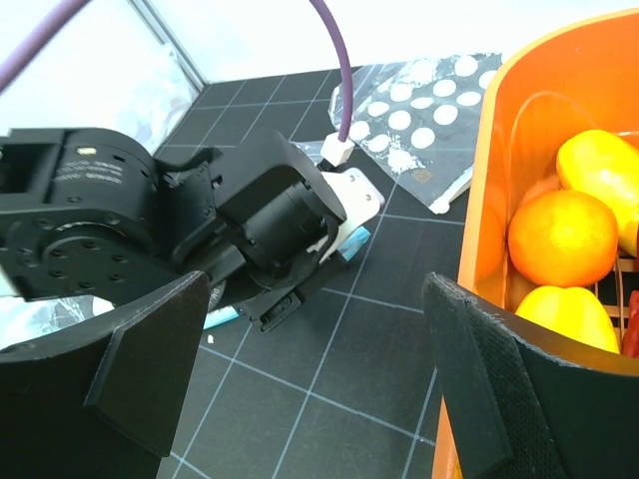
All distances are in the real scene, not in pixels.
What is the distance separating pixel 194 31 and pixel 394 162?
1.843 ft

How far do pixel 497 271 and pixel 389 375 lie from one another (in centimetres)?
14.4

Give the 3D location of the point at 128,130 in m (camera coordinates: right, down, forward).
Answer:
(-0.355, -0.200, 0.714)

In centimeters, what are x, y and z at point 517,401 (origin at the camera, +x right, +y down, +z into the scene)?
(4.2, 3.4, 8.2)

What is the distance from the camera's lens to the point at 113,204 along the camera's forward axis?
17.0 centimetres

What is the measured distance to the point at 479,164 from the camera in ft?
0.794

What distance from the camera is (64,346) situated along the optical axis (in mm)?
75

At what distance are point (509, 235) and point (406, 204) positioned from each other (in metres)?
0.171

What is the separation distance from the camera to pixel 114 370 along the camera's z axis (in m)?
0.082

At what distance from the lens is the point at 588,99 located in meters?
0.309

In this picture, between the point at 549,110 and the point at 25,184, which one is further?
the point at 549,110

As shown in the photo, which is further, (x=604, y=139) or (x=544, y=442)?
(x=604, y=139)

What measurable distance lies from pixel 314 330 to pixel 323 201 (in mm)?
238

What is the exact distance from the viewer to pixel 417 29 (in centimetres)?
59.5

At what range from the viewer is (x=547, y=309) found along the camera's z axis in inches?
10.33

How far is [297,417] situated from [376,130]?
14.50 inches

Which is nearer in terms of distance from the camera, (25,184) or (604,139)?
(25,184)

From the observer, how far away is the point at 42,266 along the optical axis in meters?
0.173

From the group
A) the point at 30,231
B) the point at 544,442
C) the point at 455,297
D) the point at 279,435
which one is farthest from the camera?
the point at 279,435

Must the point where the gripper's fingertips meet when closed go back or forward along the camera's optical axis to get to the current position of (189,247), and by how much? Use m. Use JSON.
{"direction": "forward", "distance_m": 0.051}

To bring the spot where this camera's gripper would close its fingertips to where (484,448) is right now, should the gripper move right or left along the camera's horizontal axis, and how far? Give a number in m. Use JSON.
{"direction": "right", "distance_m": 0.044}

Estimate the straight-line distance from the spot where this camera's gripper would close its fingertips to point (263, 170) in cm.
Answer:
7.5

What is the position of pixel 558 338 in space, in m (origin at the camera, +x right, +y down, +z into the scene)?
(0.054, 0.023, 0.088)

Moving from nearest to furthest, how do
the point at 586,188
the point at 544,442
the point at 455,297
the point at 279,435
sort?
1. the point at 544,442
2. the point at 455,297
3. the point at 586,188
4. the point at 279,435

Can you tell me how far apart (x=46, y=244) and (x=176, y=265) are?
2.23 inches

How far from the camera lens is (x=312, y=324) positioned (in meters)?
0.421

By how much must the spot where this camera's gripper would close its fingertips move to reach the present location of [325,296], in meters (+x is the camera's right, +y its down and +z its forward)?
(0.008, 0.046, 0.285)
